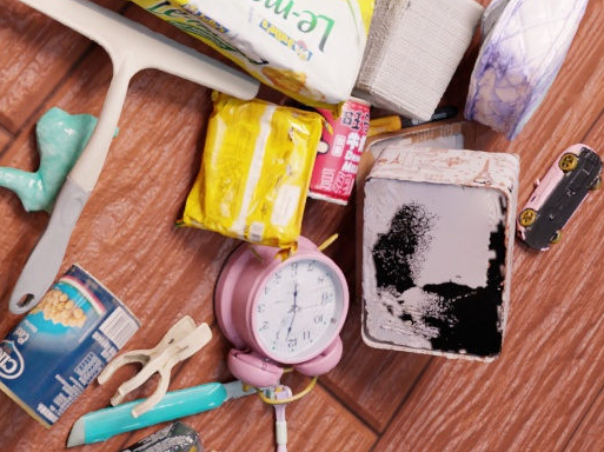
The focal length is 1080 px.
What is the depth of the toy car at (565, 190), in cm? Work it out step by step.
Edge pixels: (593, 149), (524, 243)
Physical size ~ 12.4 cm
Size in pixels = sqrt((593 - 524)**2 + (243 - 149)**2) = 117 px
Distance = focal length * physical size / size in pixels = 1080 * 12.4 / 117 = 114.5 cm
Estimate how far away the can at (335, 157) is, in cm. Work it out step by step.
Edge pixels: (351, 97), (338, 204)
Physical size ~ 9.6 cm
Size in pixels = sqrt((351 - 338)**2 + (204 - 97)**2) = 108 px
Distance = focal length * physical size / size in pixels = 1080 * 9.6 / 108 = 96.0 cm
